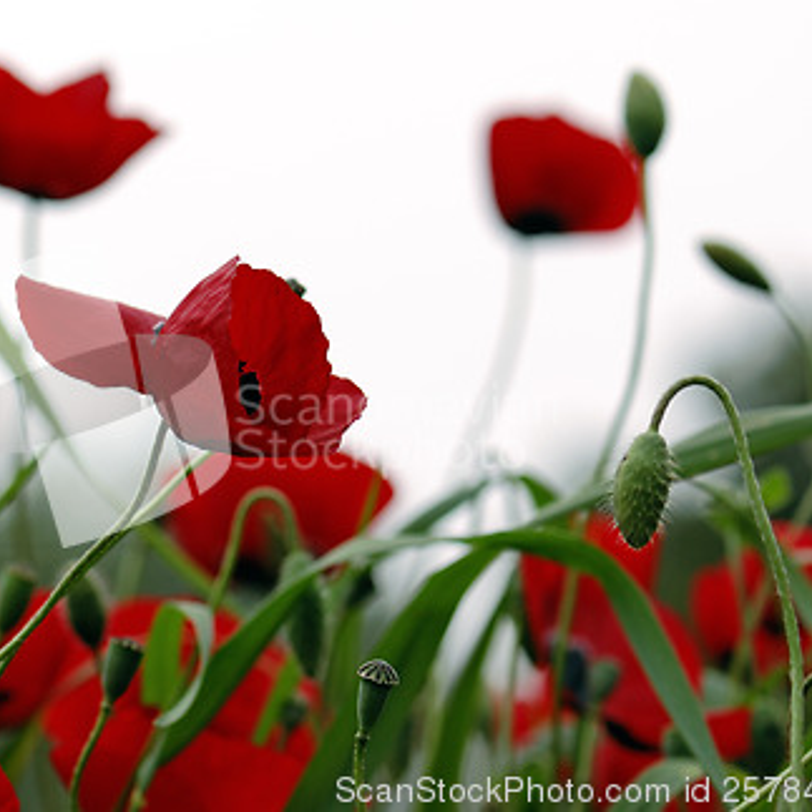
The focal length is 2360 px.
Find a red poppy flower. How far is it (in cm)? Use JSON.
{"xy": [207, 360], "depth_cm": 38.5}
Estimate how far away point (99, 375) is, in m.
0.398
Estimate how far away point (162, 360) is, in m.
0.389
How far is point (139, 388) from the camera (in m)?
0.394
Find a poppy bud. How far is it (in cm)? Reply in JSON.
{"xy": [305, 617], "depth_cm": 47.0}
